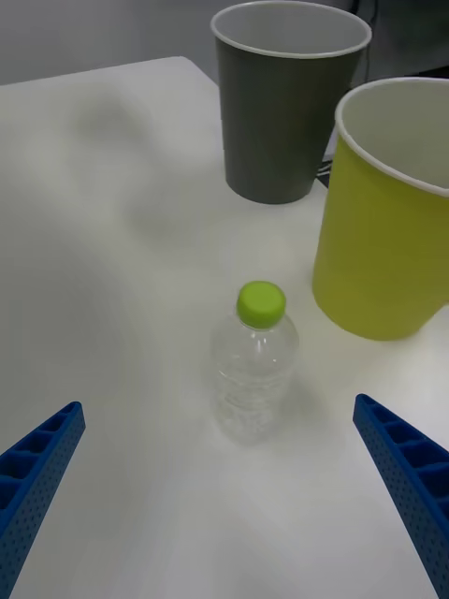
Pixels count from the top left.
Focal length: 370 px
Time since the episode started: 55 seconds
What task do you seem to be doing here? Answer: I seem to be reaching to pick up the object between my gripper's fingers, perhaps to put it in one of the containers.
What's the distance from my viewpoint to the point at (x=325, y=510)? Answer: 13.6 inches.
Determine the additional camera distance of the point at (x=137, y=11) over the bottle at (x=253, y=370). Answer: 54.3 inches.
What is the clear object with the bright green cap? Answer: A small plastic bottle
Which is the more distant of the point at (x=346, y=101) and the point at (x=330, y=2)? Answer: The point at (x=330, y=2).
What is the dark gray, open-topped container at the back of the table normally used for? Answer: It is normally used for holding things, such as trash or other small items.
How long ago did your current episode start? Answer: It started 55 seconds ago.
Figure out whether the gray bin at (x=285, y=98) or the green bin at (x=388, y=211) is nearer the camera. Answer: The green bin.
